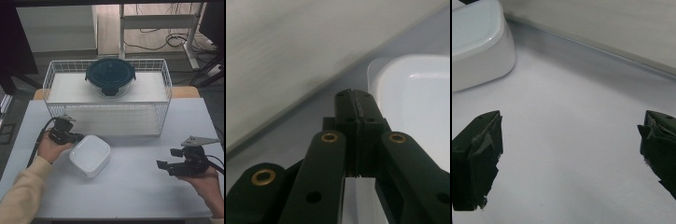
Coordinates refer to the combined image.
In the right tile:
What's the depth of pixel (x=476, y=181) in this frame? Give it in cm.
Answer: Approximately 7 centimeters.
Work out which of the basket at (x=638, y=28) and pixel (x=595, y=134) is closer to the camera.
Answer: The nearer one is pixel (x=595, y=134).
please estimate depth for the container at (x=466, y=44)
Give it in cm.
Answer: Its depth is about 24 centimeters.
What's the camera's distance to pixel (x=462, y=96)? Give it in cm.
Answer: 28 centimeters, roughly.
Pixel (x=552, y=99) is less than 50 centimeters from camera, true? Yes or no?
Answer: Yes.
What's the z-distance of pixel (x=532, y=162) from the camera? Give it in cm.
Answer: Roughly 21 centimeters from the viewpoint.
